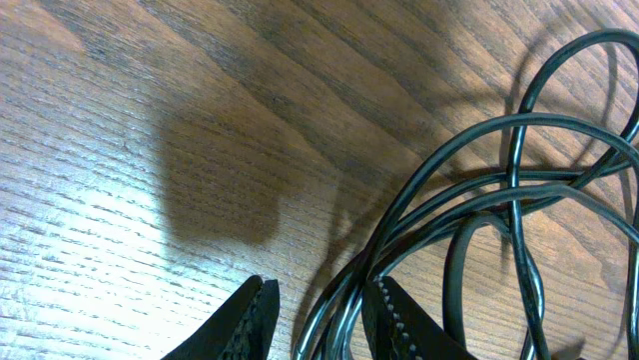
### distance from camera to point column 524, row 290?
5.7 in

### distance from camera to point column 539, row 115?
5.0 in

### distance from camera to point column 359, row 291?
4.2 in

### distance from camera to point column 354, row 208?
4.7 in

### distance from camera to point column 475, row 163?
5.2 in

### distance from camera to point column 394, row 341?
2.4 in

